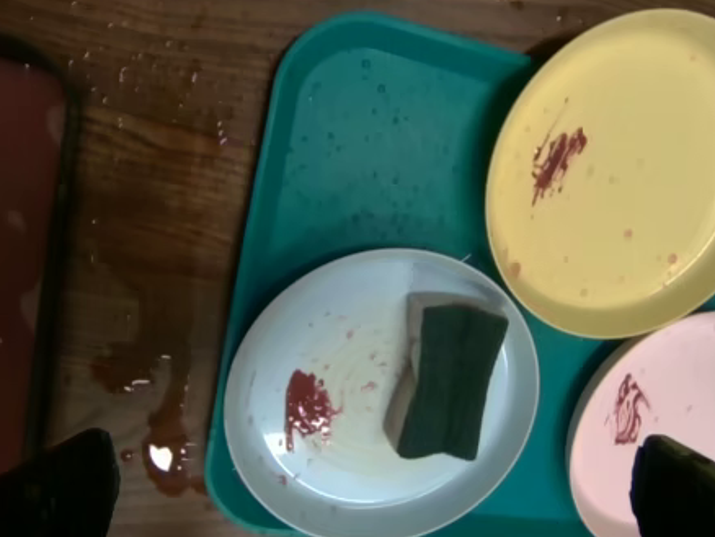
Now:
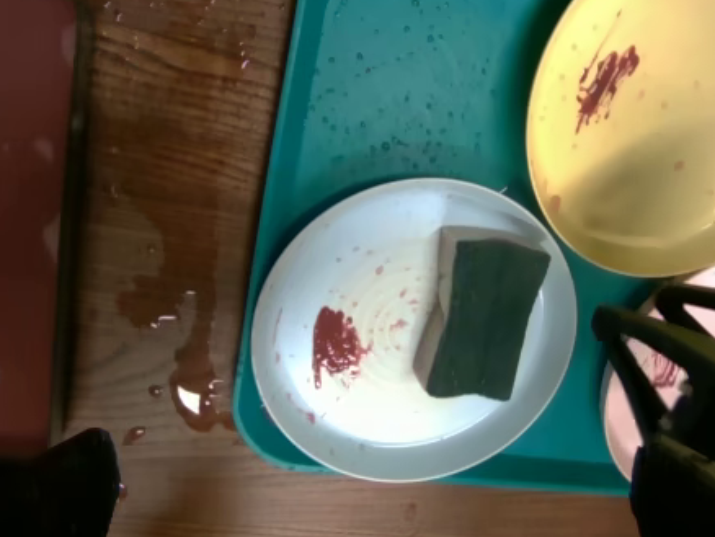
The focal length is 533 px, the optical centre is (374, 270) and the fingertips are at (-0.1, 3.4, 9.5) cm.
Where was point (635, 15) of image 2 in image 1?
[581, 101]
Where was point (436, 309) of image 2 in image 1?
[407, 371]
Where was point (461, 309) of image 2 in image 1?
[429, 371]
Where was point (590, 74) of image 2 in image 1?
[543, 152]
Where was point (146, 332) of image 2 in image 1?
[119, 397]
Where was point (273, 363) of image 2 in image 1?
[245, 426]
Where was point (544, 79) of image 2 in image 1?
[501, 157]
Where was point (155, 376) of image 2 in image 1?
[128, 440]
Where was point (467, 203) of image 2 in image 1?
[432, 270]
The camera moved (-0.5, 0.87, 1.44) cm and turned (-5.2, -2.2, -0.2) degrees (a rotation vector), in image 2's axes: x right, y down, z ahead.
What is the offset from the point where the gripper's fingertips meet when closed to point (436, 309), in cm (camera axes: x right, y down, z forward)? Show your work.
In image 1: (407, 371)
Lens distortion: small
Corrected for the turn = (407, 371) rotated by (5.2, 2.2, 0.2) degrees = (427, 322)
Parallax in y = 322 - 309 = 13 px
Pixels from centre = 322 - 270 = 52 px
Depth = (focal length * move down - pixels from centre * move ahead) / parallax = (533 * 0.87 - 52 * 1.44) / 13 = (463.71 - 74.88) / 13 = 388.83 / 13 = 29.9 cm
Right of the camera = (x - centre x) * depth / focal length = (436 - 374) * 29.9 / 533 = 3.5 cm
Down from the camera = (y - centre y) * depth / focal length = (309 - 270) * 29.9 / 533 = 2.2 cm
Offset = (right, down, depth) - fingertips = (3.5, 2.2, 29.9) - (-0.1, 3.4, 9.5) = (3.6, -1.2, 20.4) cm
Between the fingers? no
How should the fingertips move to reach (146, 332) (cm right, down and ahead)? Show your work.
In image 1: (119, 397)
Lens distortion: small, but there's too little parallax to triangulate reliably
Estimated depth: about 29.3 cm
Right of the camera: about -12.7 cm
Down from the camera: about 3.4 cm
Offset = (right, down, depth) - fingertips = (-12.7, 3.4, 29.3) - (-0.1, 3.4, 9.5) = (-12.6, 0.0, 19.8) cm
Between the fingers? no
